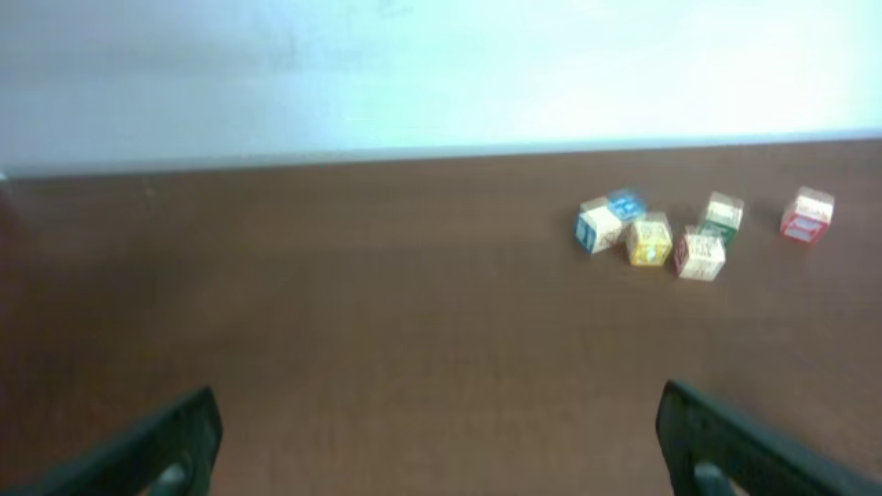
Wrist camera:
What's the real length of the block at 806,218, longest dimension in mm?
50
